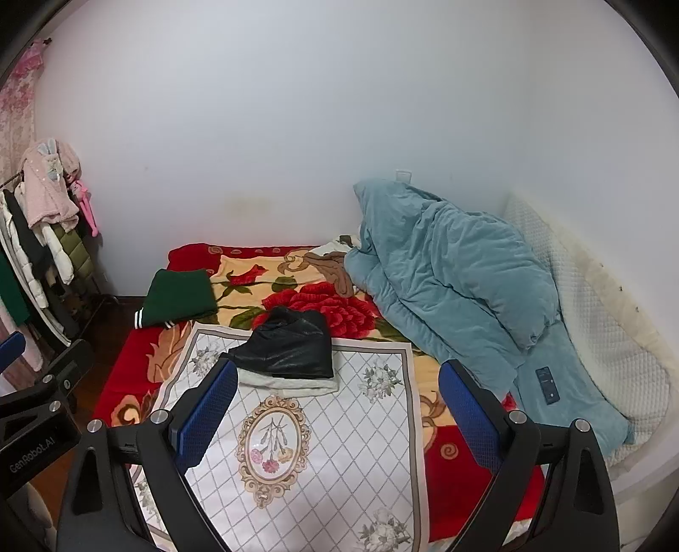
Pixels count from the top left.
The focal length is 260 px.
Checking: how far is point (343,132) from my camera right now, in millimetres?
1204 mm
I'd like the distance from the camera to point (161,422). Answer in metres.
0.075 m
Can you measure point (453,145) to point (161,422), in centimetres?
168.0 cm
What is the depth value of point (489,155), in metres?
1.322 m
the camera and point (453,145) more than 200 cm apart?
nope
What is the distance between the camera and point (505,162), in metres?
1.352 m
